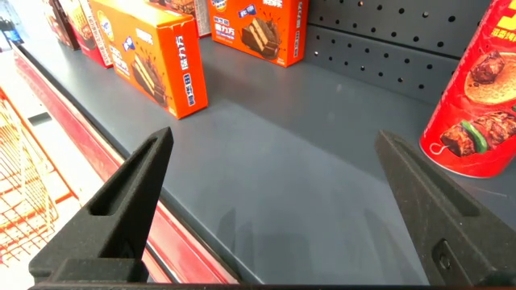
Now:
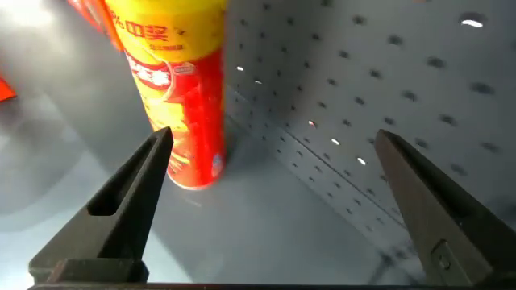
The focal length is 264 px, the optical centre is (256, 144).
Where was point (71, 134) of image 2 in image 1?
[241, 130]
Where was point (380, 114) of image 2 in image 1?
out of view
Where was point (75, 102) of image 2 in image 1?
[227, 102]
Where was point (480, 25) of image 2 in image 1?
out of view
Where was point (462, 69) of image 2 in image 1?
out of view
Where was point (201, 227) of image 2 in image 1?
hidden
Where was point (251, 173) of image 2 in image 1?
hidden
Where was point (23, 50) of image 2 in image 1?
hidden
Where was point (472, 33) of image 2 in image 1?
out of view
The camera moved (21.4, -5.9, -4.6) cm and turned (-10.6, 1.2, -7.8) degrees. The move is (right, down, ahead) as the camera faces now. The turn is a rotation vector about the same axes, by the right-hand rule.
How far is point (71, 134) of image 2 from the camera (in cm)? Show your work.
In image 1: (241, 130)
Lens distortion: small
With the camera's turn undone = (241, 130) rotated by (10.6, -1.2, 7.8) degrees = (240, 78)
Shift in x = 240 − 71 = 169 px
Pixels from centre = 240 − 256 = -16 px
Depth = (focal length × move right − pixels from centre × move ahead) / shift = (264 × 21.4 − (-16) × (-4.6)) / 169 = (5649.6 − 73.6) / 169 = 5576 / 169 = 33.0 cm
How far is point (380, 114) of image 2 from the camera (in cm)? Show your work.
In image 1: out of view, so can't triangulate
Estimated depth ≈ 18.7 cm
